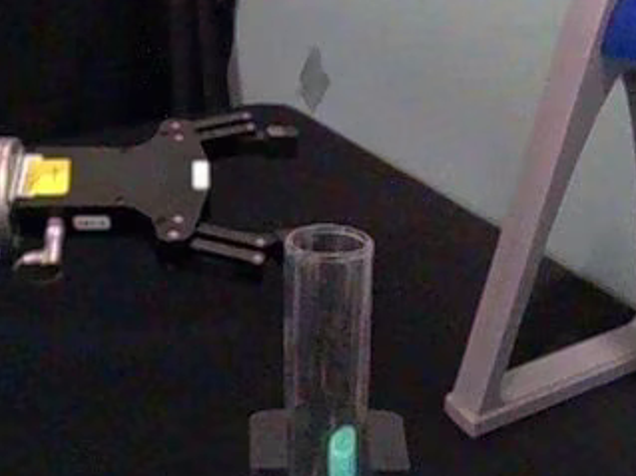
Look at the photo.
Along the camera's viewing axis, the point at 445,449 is 423 mm out.
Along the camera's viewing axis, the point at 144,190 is 395 mm out.
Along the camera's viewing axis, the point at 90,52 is 967 mm out.
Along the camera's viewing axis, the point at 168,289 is 561 mm out.
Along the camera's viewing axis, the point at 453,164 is 688 mm out.
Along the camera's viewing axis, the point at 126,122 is 1028 mm out.
